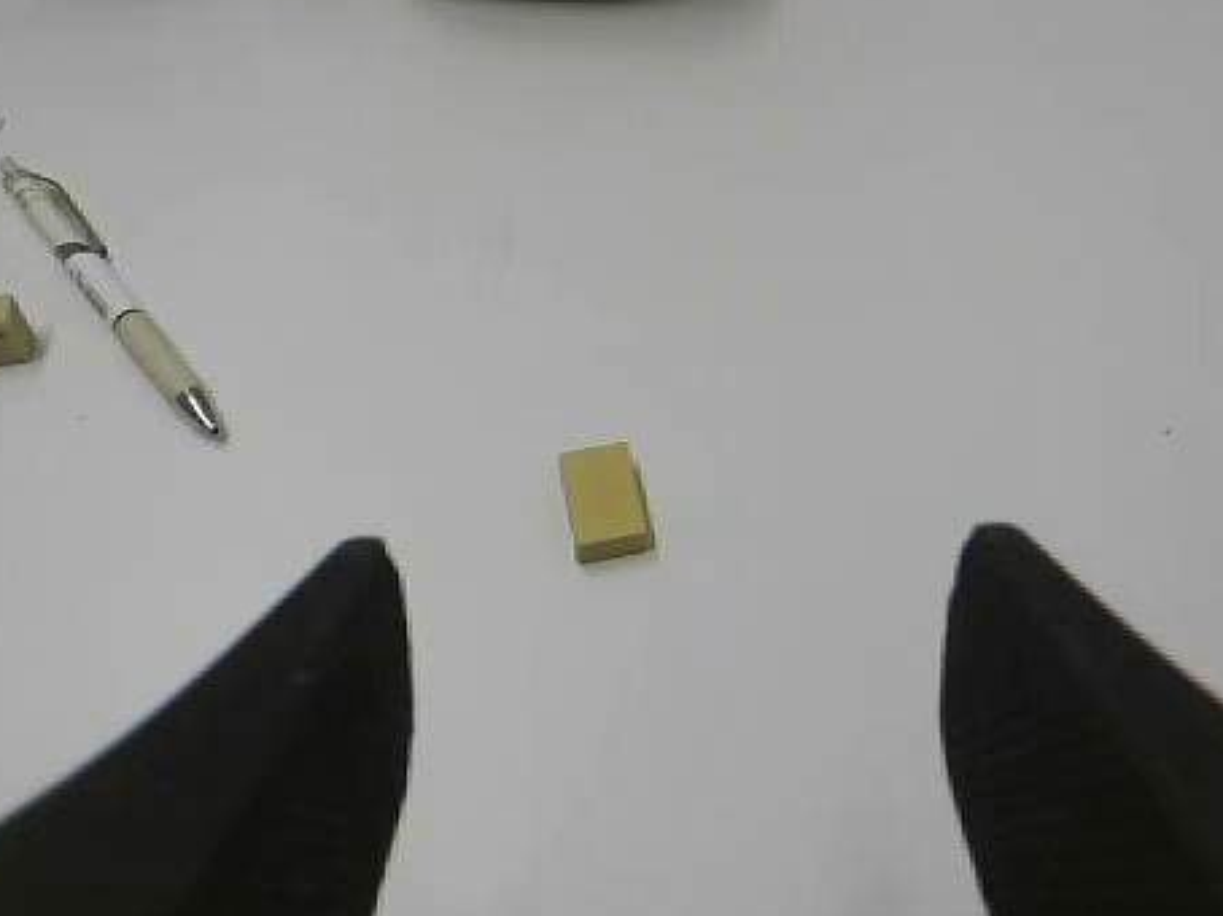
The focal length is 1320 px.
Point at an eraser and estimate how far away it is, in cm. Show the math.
Position in the image: (599, 478)
Edge pixels: (596, 449), (616, 555)
Size in the image = sqrt((616 - 596)^2 + (555 - 449)^2) = 108 px
Real size: about 3.2 cm
Depth = focal length * real size / size in the image = 1320 * 3.2 / 108 = 39.1 cm
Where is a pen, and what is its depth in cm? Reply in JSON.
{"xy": [41, 200], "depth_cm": 44.7}
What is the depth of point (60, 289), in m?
0.433
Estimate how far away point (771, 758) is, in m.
0.342
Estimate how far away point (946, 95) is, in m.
0.498
